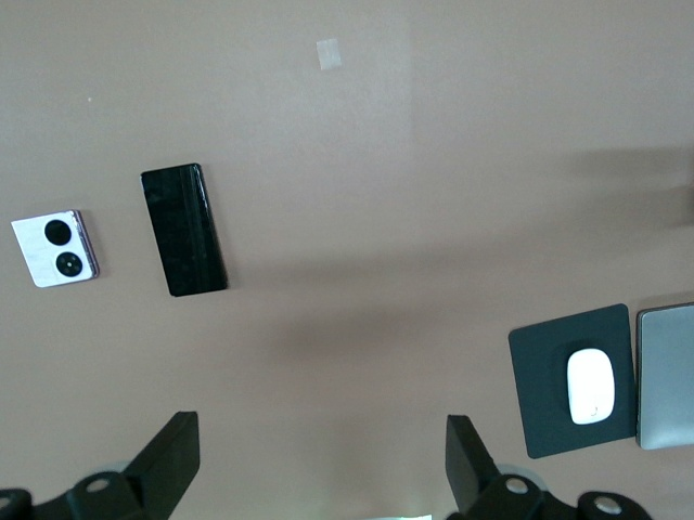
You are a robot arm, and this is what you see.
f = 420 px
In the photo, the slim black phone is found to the left of the gripper.
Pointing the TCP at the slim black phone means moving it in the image up.
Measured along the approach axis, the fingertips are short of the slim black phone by 13.5 inches.
